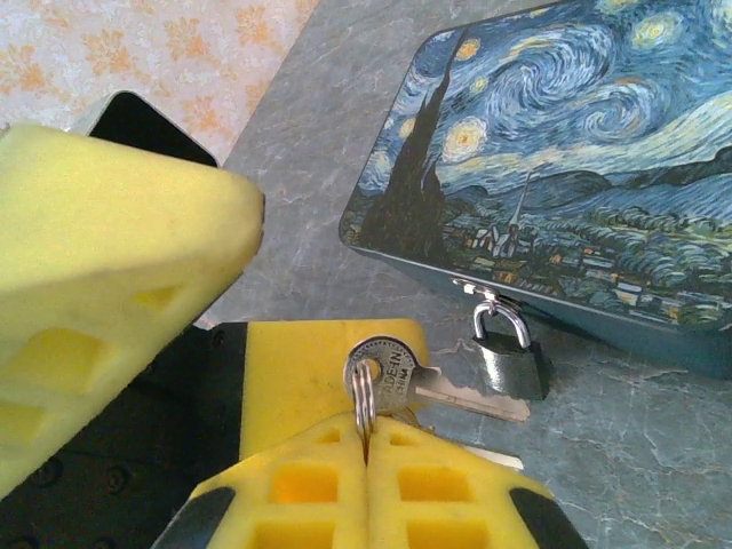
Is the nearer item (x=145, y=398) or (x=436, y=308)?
(x=145, y=398)

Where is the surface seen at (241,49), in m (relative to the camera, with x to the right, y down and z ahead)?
(-0.178, -0.306, 0.614)

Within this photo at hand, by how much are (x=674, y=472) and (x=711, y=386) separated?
0.118ft

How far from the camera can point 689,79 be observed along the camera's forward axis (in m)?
0.141

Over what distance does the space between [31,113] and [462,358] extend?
0.561 metres

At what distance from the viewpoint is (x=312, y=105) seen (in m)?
0.471

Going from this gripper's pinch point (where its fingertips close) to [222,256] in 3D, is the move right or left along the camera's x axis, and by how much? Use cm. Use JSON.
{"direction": "left", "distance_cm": 2.0}

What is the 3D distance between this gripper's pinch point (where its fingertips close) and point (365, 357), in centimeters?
1.8

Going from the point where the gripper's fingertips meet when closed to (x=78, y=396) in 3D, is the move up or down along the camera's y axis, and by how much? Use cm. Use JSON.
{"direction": "up", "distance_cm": 1.8}

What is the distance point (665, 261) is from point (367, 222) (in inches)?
5.10

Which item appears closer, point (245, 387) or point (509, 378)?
point (245, 387)

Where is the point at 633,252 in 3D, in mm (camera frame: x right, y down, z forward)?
(79, -6, 134)

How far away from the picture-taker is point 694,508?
0.524 feet

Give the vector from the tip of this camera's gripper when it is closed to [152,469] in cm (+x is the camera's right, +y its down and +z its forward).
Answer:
(-5.7, 1.6, 2.2)

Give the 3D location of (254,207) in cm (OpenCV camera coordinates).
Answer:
(-1.6, -0.9, 6.3)

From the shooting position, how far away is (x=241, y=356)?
0.134m

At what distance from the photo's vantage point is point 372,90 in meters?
0.405

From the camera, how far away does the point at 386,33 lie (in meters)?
0.428

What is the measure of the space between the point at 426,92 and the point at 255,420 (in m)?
0.181

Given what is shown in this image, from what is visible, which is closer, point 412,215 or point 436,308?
point 412,215

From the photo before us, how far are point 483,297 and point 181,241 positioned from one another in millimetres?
155

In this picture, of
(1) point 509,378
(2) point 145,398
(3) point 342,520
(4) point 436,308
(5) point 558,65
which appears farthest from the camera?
(4) point 436,308

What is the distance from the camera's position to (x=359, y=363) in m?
0.100

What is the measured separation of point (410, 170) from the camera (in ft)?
0.703

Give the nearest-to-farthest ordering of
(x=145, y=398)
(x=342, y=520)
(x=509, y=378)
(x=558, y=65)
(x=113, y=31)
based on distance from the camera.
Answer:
(x=342, y=520) → (x=145, y=398) → (x=558, y=65) → (x=509, y=378) → (x=113, y=31)

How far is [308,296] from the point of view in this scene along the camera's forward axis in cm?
35.4
